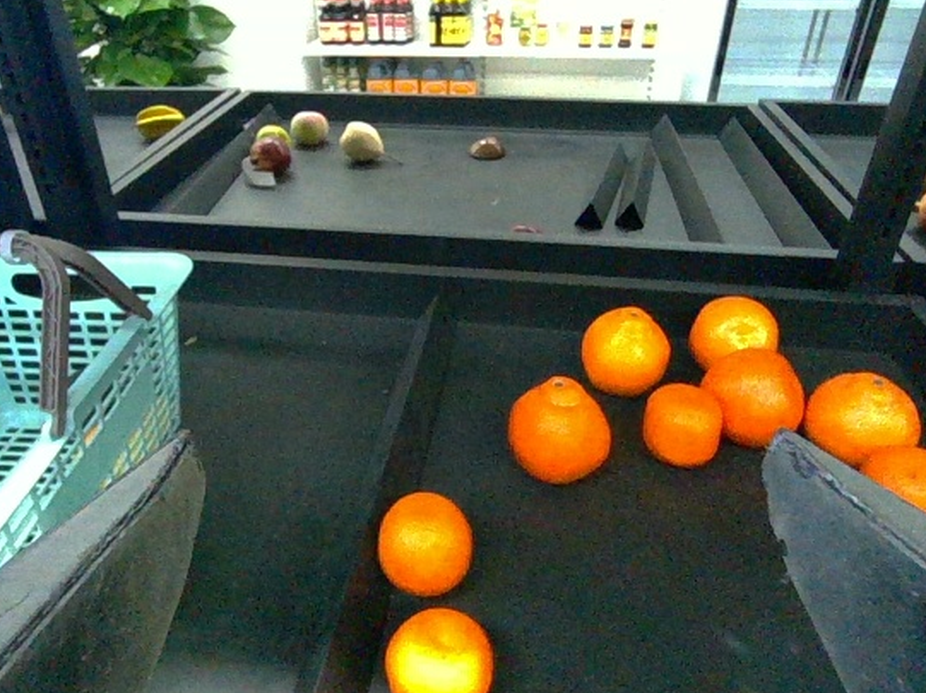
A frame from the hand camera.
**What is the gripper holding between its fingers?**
Nothing, it is open and empty.

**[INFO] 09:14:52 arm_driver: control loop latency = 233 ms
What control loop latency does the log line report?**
233 ms

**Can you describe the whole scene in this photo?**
A dark display stand with divided sections holds several orange citrus fruits on the near right, with a few other pieces of fruit in a section further back. A turquoise plastic basket sits on the left, and two grey gripper fingers reach in from the bottom corners. In the background there are leafy green plants and white shelves lined with bottles and jars.

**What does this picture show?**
It shows a gripper's view of a store-like fruit display with orange citrus fruits in a dark bin and a turquoise basket beside it.

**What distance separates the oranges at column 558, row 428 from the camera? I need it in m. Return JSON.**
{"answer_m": 0.629}

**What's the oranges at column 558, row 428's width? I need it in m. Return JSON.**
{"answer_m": 0.095}

